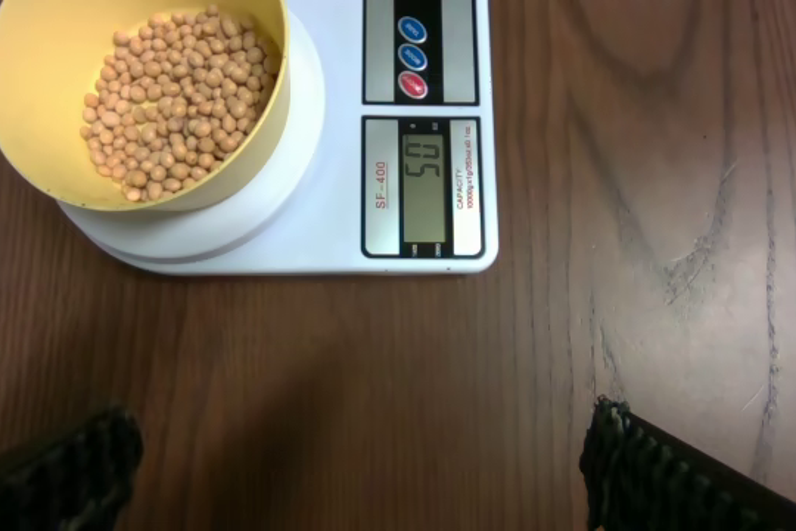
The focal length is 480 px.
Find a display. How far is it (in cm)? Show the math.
Position in the image: (425, 167)
Endpoints: (424, 134), (424, 242)
Size in pixels = 242 - 134 = 108 px
True size ≈ 5.1 cm
Distance = focal length · true size / size in pixels = 480 · 5.1 / 108 = 22.7 cm
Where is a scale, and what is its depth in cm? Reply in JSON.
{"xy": [369, 196], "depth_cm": 21.6}
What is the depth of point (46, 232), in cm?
25.6
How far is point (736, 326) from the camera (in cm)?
20.6
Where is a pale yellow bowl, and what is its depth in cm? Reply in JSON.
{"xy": [47, 46], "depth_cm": 19.5}
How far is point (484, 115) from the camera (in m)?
0.224
